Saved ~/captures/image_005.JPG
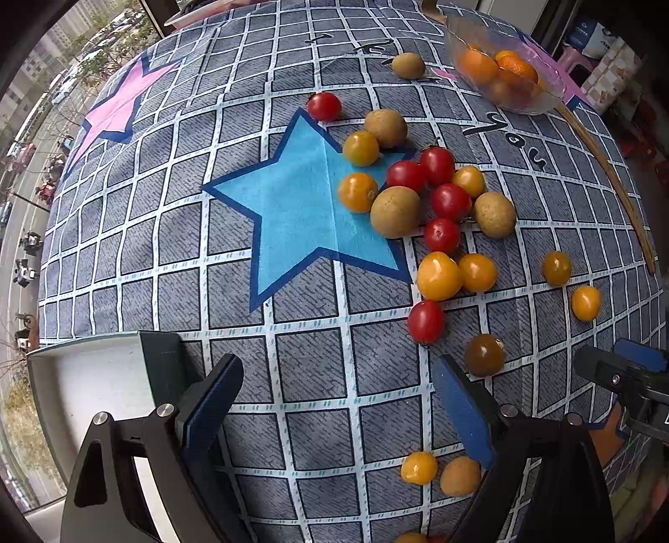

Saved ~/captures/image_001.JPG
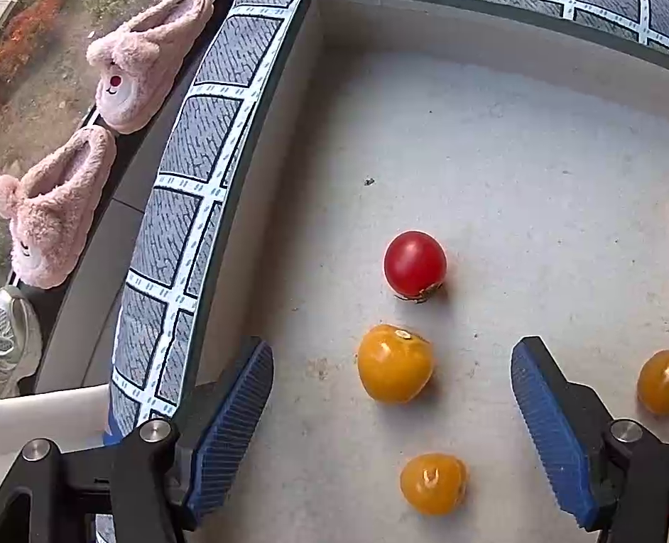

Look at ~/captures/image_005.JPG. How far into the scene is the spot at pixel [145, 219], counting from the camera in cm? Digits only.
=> 14.6
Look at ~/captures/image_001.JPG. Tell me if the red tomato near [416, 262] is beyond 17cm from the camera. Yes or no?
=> no
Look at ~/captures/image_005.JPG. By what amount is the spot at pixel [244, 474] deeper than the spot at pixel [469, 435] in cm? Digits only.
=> 5.1
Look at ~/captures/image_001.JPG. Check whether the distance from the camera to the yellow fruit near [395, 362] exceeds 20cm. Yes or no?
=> no
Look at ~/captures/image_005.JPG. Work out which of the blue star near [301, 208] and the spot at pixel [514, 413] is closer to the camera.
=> spot at pixel [514, 413]
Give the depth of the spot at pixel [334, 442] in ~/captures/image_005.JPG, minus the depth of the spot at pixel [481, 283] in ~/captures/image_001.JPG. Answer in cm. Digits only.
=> -2.2
